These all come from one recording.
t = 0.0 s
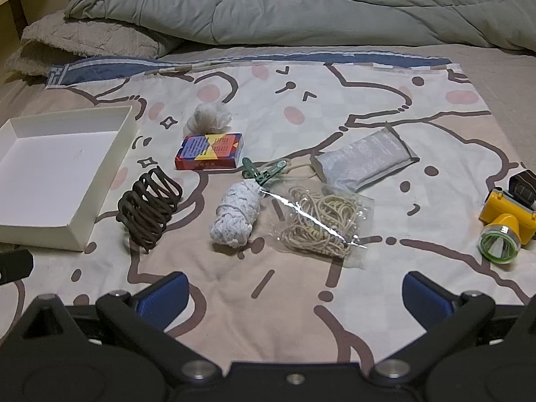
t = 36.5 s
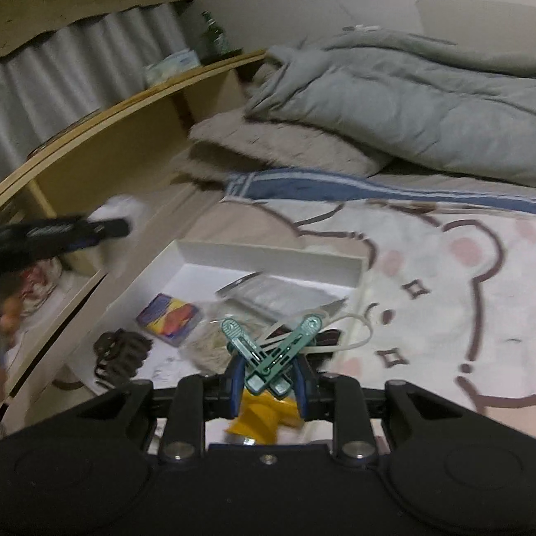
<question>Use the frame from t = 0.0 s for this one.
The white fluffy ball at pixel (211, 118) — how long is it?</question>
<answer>about 7.1 cm</answer>
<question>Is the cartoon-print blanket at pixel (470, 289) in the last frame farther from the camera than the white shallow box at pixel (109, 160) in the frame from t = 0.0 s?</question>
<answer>no</answer>
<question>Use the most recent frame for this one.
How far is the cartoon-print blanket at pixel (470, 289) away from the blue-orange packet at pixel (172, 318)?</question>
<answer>about 38.8 cm</answer>
